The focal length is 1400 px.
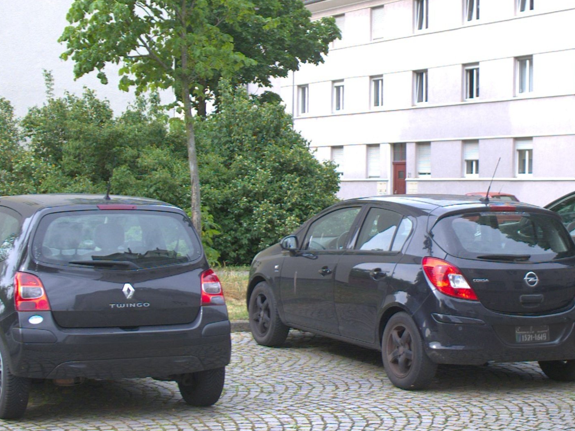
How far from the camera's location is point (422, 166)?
5914 centimetres

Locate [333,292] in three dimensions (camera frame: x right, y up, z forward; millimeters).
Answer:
(399, -661, 12151)

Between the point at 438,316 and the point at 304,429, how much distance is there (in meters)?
1.72

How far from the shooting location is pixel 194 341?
9.33 meters

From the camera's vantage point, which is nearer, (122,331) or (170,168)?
(122,331)

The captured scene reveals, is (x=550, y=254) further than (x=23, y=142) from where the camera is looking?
No

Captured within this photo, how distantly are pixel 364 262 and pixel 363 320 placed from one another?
1.62 feet

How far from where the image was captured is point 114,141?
75.0 feet

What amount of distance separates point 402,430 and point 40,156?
1446 centimetres

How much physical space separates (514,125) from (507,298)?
43.7 metres

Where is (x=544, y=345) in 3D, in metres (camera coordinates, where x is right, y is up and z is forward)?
(1.91, -0.97, 10.55)

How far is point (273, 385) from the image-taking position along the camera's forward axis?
11.1 m

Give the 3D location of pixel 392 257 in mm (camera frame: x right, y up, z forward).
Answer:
(848, -339, 11377)

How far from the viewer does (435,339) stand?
1057cm

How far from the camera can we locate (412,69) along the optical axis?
59827 mm

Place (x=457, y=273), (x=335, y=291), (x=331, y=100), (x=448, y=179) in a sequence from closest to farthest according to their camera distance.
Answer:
(x=457, y=273)
(x=335, y=291)
(x=448, y=179)
(x=331, y=100)

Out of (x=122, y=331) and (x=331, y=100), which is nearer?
(x=122, y=331)

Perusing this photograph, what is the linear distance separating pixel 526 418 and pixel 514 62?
146ft

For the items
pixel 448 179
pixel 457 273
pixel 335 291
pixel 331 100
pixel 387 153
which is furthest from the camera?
pixel 331 100

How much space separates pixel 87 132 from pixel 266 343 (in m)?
10.1

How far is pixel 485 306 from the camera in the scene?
34.1 feet

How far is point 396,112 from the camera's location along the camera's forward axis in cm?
6100

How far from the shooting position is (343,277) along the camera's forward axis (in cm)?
1191
